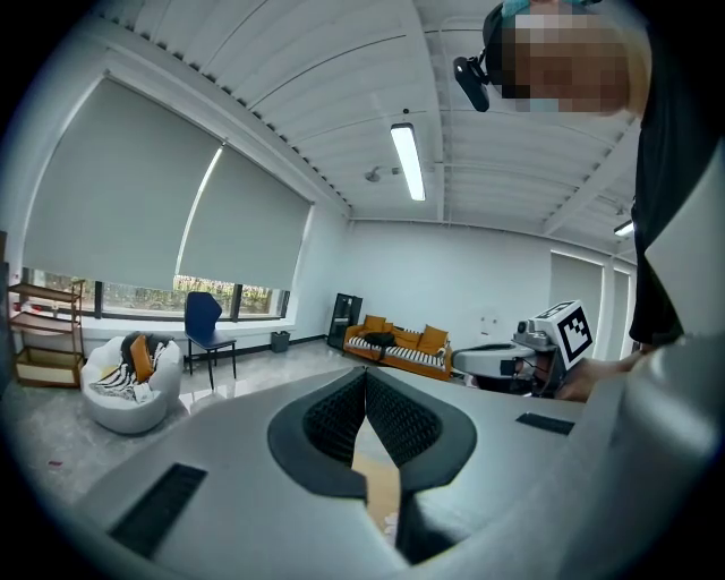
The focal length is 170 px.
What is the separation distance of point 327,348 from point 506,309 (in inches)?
130.17

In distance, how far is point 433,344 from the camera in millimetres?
2760

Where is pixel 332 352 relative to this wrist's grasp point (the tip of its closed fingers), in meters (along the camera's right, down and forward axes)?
(-0.549, 1.154, 2.884)

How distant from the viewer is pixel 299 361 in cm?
234.8

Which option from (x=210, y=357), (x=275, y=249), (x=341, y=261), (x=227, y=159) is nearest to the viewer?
(x=210, y=357)

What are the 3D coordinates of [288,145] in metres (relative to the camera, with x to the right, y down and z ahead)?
(-1.058, -2.035, 1.935)

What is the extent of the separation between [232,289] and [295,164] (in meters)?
2.04

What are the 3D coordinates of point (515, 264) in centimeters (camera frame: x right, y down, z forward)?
(273.6, -40.1, 243.6)

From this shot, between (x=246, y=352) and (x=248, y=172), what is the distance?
2497mm

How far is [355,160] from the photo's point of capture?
7.124 feet

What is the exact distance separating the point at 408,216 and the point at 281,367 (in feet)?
11.30

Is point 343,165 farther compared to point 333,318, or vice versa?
point 333,318

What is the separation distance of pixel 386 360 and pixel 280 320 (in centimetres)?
196.9

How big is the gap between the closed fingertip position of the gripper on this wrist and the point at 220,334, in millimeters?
2161

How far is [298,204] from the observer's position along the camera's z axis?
2708 millimetres

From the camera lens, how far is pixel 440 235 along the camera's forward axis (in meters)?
3.07

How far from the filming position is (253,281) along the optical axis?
2247 millimetres

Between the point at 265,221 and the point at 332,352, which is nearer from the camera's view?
the point at 265,221

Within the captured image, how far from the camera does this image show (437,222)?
3.00 metres

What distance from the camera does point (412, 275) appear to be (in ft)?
10.49

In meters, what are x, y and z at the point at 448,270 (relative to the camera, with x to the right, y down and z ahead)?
(1.572, -0.308, 2.938)

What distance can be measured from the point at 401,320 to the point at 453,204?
92.08 inches

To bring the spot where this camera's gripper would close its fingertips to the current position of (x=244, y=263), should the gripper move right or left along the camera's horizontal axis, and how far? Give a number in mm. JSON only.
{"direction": "left", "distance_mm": 1624}

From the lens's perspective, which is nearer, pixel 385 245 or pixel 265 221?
pixel 265 221

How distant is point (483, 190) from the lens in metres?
2.07

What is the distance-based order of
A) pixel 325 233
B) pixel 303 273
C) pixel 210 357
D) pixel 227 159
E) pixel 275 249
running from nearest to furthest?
pixel 210 357 → pixel 227 159 → pixel 275 249 → pixel 303 273 → pixel 325 233

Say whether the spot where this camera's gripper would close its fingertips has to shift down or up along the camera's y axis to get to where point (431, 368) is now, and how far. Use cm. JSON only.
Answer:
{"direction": "down", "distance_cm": 112.9}
